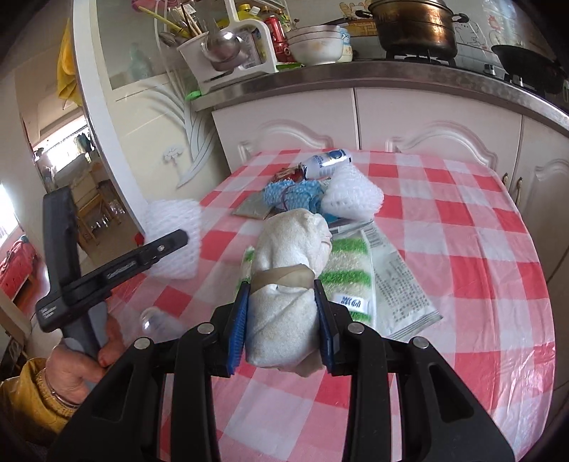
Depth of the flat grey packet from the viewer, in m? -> 0.327 m.
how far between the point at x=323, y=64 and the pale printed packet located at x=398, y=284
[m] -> 0.416 m.
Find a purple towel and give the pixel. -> Not found.
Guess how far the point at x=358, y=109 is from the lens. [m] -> 0.390 m.
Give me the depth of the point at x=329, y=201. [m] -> 0.218 m.
